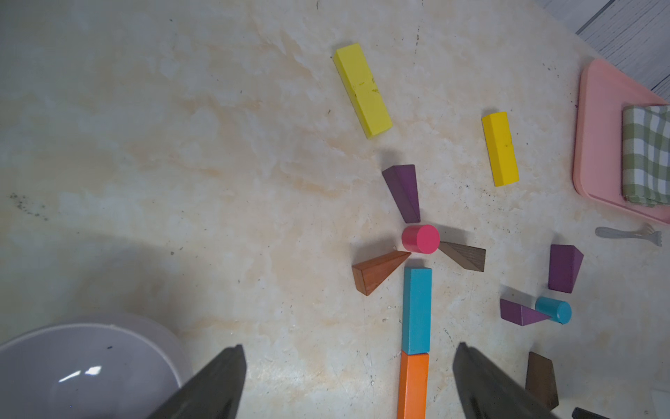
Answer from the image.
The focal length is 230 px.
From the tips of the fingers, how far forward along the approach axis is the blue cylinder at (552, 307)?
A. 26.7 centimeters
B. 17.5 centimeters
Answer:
B
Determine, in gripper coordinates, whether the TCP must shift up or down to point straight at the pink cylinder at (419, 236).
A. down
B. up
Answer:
A
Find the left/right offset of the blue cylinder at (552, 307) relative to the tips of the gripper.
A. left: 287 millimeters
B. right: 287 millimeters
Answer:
B
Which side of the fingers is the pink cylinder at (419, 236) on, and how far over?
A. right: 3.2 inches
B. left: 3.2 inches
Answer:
A
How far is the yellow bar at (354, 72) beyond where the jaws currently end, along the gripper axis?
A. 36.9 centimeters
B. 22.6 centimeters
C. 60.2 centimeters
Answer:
B
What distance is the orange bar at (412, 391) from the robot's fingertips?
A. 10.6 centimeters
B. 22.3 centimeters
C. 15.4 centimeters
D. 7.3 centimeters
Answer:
B
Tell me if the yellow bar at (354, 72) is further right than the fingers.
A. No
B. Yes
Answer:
B
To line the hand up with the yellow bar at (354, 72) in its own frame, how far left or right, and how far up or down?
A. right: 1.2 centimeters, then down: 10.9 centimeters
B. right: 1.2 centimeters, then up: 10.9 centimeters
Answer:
B
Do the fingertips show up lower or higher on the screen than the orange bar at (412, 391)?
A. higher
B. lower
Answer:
A
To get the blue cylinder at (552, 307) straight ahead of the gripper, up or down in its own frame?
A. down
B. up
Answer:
A
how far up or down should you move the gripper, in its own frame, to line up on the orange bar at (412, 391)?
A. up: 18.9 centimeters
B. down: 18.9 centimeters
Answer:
B
